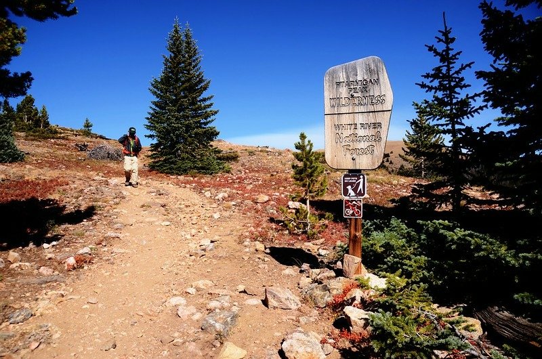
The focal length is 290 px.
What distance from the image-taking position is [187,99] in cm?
2186

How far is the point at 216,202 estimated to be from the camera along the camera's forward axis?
14398 millimetres

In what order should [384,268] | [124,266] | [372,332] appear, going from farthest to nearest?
[124,266] > [384,268] > [372,332]

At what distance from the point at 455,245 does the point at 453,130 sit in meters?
5.08

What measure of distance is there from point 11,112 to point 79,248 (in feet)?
206

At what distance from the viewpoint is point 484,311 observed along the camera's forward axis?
15.0 feet

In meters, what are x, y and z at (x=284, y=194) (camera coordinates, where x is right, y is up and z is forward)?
(0.81, -0.89, 16.62)

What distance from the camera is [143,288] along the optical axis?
664 cm

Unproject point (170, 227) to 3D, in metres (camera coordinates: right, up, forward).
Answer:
(-3.86, -1.83, 10.99)

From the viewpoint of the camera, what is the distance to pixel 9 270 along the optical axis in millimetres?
6789

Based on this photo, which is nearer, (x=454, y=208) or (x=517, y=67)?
(x=517, y=67)

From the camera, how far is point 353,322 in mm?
4707

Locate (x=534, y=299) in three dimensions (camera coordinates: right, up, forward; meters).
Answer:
(3.61, -1.65, 3.92)

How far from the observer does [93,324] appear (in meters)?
5.19

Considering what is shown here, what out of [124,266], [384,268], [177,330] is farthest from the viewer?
[124,266]

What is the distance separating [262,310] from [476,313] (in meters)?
3.69

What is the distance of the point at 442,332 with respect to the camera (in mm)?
3490

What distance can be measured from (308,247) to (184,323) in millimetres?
4973

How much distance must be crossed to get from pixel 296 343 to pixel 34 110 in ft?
244

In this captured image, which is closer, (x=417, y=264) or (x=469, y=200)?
(x=417, y=264)

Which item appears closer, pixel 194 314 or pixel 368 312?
pixel 368 312

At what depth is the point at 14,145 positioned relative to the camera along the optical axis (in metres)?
20.5

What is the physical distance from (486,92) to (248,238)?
26.2ft
